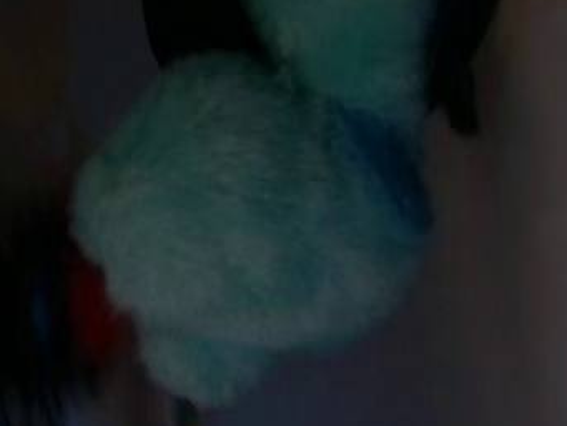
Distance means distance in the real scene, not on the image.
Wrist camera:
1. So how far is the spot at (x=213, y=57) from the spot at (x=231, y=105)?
Around 0.7 centimetres, point to point.
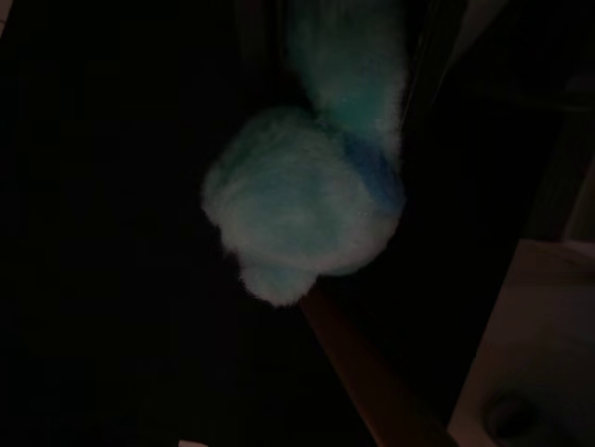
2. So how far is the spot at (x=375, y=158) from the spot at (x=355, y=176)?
Around 0.6 centimetres, point to point.
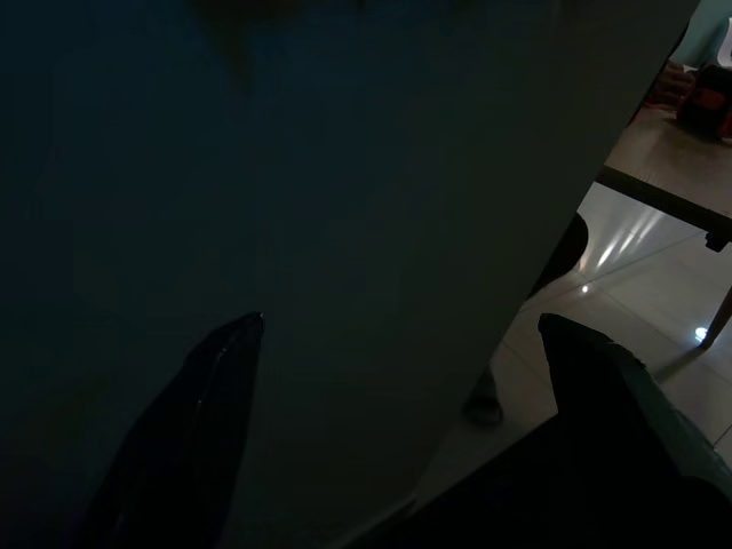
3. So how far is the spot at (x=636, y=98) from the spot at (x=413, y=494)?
Around 68.5 centimetres, point to point.
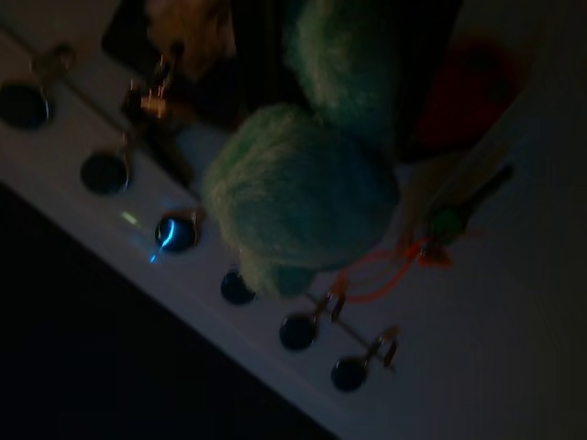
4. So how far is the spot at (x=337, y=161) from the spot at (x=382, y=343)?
Around 18.7 centimetres, point to point.
